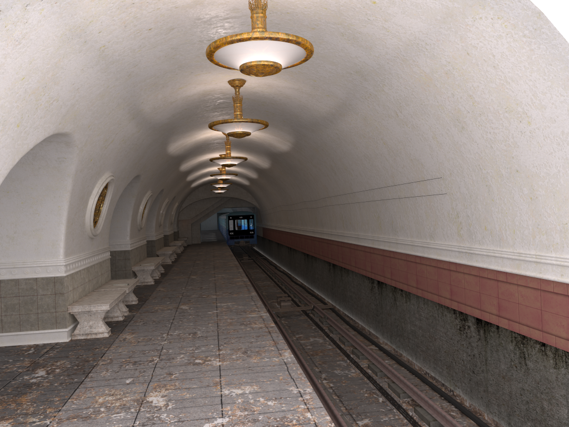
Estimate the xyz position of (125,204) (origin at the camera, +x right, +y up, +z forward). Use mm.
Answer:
(-4218, 229, 13102)

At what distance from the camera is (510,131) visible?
5036 mm

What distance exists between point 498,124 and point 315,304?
9.35m

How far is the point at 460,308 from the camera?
22.6 feet

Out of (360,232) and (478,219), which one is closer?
(478,219)

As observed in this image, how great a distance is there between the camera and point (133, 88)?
6.63 m

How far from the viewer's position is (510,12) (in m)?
3.96

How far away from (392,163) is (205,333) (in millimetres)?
4093

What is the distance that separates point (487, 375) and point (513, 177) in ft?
9.10

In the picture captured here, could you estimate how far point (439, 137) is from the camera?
6.40 meters

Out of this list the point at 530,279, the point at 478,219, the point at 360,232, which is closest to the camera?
the point at 530,279

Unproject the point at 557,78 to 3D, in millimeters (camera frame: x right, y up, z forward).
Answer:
(2272, 1121, 4100)

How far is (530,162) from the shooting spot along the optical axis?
16.3ft

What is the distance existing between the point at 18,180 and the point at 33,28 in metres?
3.74

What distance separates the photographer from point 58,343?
7.24 m

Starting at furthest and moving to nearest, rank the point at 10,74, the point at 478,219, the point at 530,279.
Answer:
the point at 478,219 → the point at 530,279 → the point at 10,74

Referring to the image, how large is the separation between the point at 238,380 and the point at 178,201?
73.9 ft

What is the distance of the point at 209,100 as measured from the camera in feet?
30.5

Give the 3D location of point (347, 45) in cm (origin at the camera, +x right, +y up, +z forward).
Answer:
(77, 204, 600)

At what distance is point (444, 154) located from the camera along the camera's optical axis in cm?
653

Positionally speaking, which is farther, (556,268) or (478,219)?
(478,219)

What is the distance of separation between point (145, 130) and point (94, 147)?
1906mm

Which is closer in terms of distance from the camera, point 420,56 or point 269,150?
point 420,56
